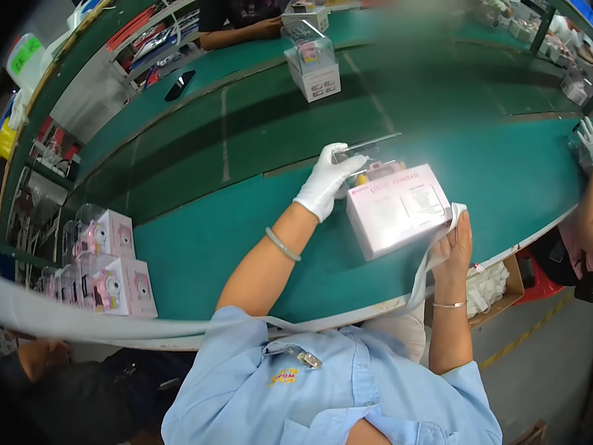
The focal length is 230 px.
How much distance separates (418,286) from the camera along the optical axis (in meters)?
0.33

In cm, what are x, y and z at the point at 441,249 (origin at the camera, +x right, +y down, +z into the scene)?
(22.8, 4.5, 30.6)

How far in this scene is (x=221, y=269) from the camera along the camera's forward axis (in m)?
0.44

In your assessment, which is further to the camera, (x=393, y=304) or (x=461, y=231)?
(x=393, y=304)

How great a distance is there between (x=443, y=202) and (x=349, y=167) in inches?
6.16

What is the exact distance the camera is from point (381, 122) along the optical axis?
0.48m

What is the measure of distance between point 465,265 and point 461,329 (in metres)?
0.11

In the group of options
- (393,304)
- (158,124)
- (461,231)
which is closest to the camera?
(461,231)

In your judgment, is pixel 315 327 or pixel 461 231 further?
pixel 315 327

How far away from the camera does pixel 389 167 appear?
0.35 meters

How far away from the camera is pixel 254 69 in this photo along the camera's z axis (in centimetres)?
65.5

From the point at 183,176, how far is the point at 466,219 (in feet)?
2.08

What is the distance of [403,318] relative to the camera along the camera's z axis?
0.52 m

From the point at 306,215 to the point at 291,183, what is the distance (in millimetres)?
168

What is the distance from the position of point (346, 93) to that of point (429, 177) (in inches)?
14.45

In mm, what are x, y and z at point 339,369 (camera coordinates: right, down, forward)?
(47, 177, 229)

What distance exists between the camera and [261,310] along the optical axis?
0.33m

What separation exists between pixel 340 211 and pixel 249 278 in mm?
207

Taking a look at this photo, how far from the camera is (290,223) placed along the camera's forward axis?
1.053ft

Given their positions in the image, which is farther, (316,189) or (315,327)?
(315,327)

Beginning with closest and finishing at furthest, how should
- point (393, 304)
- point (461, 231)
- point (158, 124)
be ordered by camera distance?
1. point (461, 231)
2. point (393, 304)
3. point (158, 124)

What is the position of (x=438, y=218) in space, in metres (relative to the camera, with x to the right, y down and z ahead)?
(0.209, -0.005, 0.289)

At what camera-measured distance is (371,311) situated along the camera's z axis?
0.36 meters
